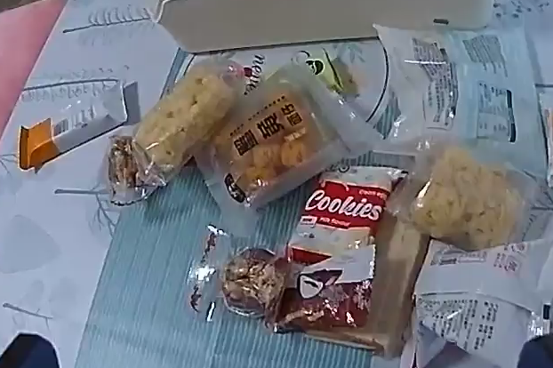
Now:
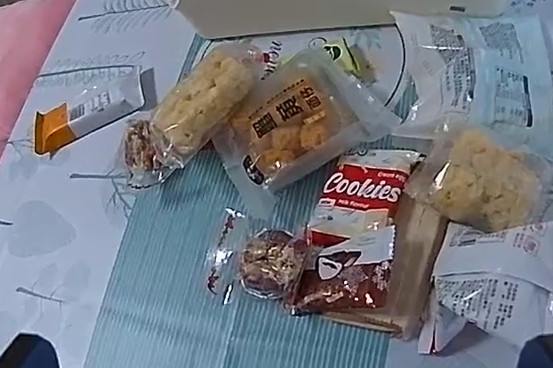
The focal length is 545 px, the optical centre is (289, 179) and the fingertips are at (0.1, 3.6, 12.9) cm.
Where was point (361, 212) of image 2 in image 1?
[342, 230]
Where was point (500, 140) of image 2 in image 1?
[483, 157]
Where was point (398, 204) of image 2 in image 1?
[379, 222]
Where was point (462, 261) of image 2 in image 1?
[443, 281]
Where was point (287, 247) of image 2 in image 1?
[268, 265]
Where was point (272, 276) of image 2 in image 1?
[253, 295]
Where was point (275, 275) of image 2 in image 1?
[256, 293]
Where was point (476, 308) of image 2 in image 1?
[456, 328]
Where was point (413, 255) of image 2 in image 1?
[395, 274]
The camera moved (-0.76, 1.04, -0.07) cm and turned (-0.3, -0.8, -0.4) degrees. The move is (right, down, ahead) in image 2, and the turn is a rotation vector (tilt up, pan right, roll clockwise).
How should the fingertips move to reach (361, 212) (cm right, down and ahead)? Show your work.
Same point in image 1: (342, 230)
Lens distortion: small
With the camera's turn undone = (342, 230) rotated by (0.3, 0.8, 0.4) degrees = (349, 228)
Parallax in y = 228 - 212 = 16 px
Pixels from centre = 228 - 179 = 49 px
Depth = (focal length * move down - pixels from centre * move ahead) / parallax = (545 * 1.04 - 49 * (-0.07)) / 16 = (566.8 - (-3.43)) / 16 = 570.23 / 16 = 35.6 cm
Right of the camera = (x - centre x) * depth / focal length = (361 - 289) * 35.6 / 545 = 4.7 cm
Down from the camera = (y - centre y) * depth / focal length = (212 - 179) * 35.6 / 545 = 2.2 cm
From the fingertips = (right, down, depth) - fingertips = (4.7, 2.2, 35.6) - (0.1, 3.6, 12.9) = (4.6, -1.4, 22.7) cm
Is that point where the fingertips would close? no
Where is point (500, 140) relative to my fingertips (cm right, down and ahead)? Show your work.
Same point in image 1: (483, 157)
Lens distortion: too large to triangulate
Estimated depth: about 33.5 cm
Right of the camera: about 13.8 cm
Down from the camera: about -2.6 cm
From the fingertips = (right, down, depth) - fingertips = (13.8, -2.6, 33.5) - (0.1, 3.6, 12.9) = (13.7, -6.2, 20.6) cm
Is that point where the fingertips would close? no
